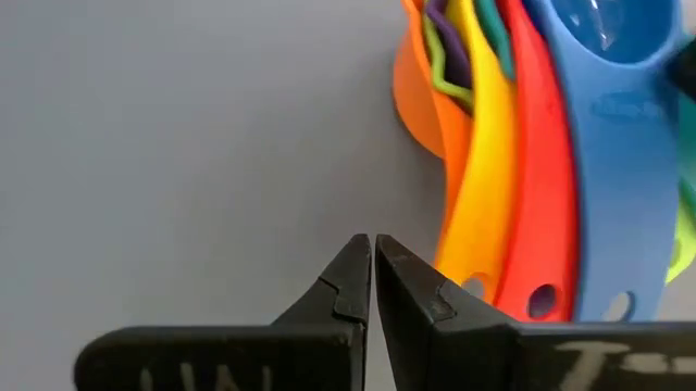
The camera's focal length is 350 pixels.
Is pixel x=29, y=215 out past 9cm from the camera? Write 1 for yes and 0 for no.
1
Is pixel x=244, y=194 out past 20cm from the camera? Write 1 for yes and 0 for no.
0
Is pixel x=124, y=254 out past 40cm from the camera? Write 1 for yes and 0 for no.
0
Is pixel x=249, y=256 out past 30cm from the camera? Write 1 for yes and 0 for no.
0
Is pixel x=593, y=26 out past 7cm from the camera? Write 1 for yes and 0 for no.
1
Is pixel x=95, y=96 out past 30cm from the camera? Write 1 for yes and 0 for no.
0
